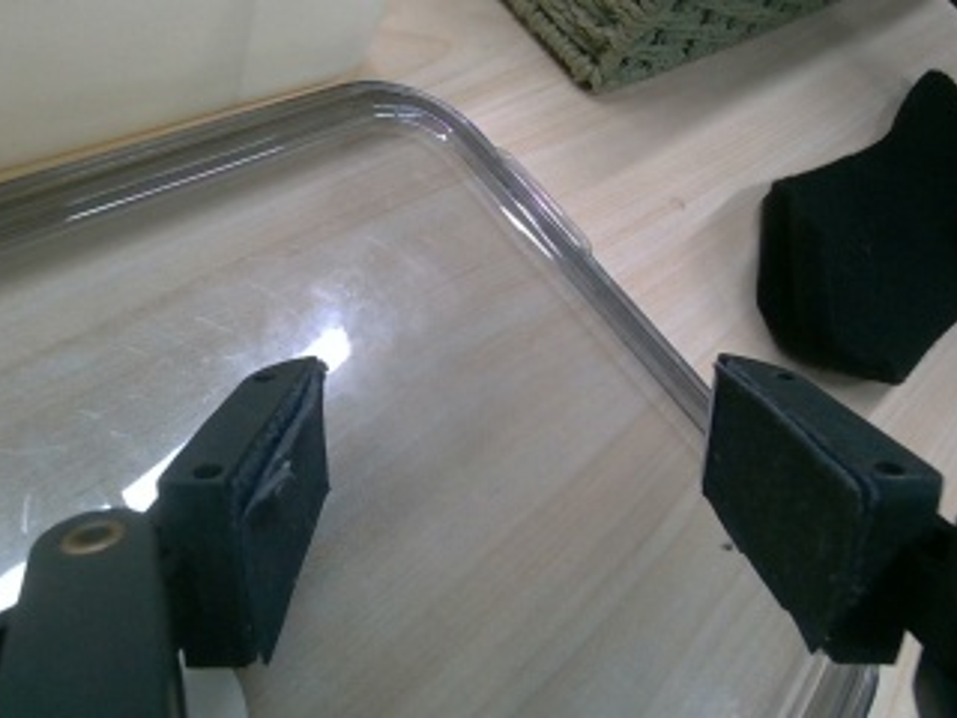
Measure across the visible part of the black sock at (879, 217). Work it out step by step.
Real size ≈ 7.7 cm
Edge pixels: (837, 161), (956, 318)
Size in pixels = √((956 - 837)² + (318 - 161)²) = 197 px
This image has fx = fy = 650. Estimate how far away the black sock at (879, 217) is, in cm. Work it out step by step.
Distance = focal length × real size / size in pixels = 650 × 7.7 / 197 = 25.4 cm
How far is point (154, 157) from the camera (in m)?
0.149
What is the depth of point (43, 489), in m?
0.114
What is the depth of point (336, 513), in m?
0.131
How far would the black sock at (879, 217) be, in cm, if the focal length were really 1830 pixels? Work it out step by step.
Distance = focal length × real size / size in pixels = 1830 × 7.7 / 197 = 71.5 cm
